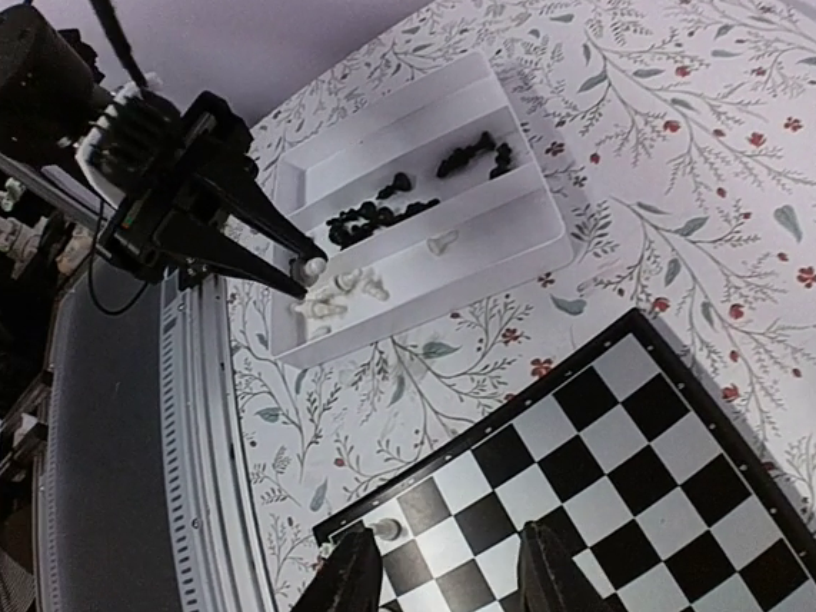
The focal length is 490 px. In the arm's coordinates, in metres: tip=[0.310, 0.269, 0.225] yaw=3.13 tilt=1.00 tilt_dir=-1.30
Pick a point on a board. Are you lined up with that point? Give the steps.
Board: at (616, 452)
Where the gripper would land, going straight down: (586, 539)
Gap right in the image ≈ 0.025 m
Gap up in the image ≈ 0.049 m
Image right, in the arm's axes = (cos(yaw), sin(yaw)) = (cos(3.13), sin(3.13)) = (-1.000, 0.012)
Image up, in the arm's axes = (-sin(yaw), cos(yaw)) = (-0.012, -1.000)
Move = gap right * image right + gap up * image up = 0.025 * (-1.000, 0.012) + 0.049 * (-0.012, -1.000) = (-0.026, -0.049) m
New position = tip + move = (0.310, 0.269) + (-0.026, -0.049) = (0.284, 0.220) m
Distance to move = sqrt((-0.026)^2 + (-0.049)^2) = 0.055 m
Lined up (within 0.02 m)? 0.055 >= 0.02, so no
